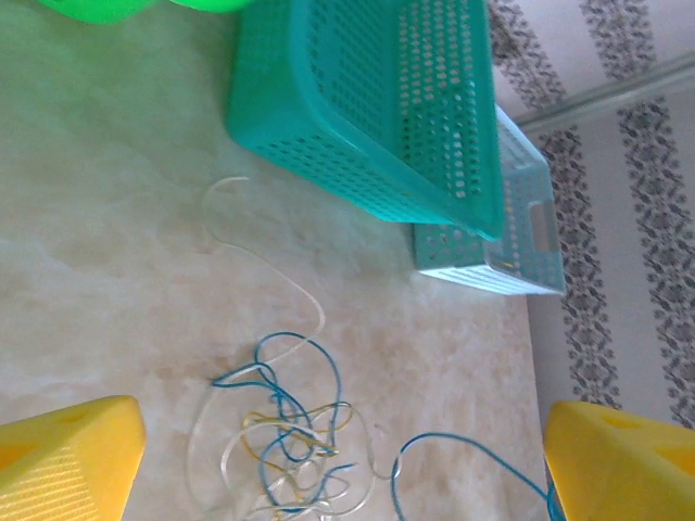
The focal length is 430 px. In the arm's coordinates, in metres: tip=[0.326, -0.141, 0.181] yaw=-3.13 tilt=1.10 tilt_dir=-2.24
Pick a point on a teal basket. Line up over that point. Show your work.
Teal basket: at (365, 97)
Going straight down, the gripper lands at: (60, 405)
Error right in the image ≈ 0.212 m
Error up in the image ≈ 0.294 m
Image right, in the arm's axes = (cos(yaw), sin(yaw)) = (cos(-3.13), sin(-3.13)) = (-1.000, -0.012)
Image up, in the arm's axes = (-sin(yaw), cos(yaw)) = (0.012, -1.000)
Move = error right × image right + error up × image up = 0.212 × (-1.000, -0.012) + 0.294 × (0.012, -1.000) = (-0.208, -0.297) m
Target = tip + move = (0.326, -0.141) + (-0.208, -0.297) = (0.118, -0.438) m
Distance to move = √((-0.208)² + (-0.297)²) = 0.363 m
Lined up before the move (within 0.02 m)? 0.363 ≥ 0.02, so no
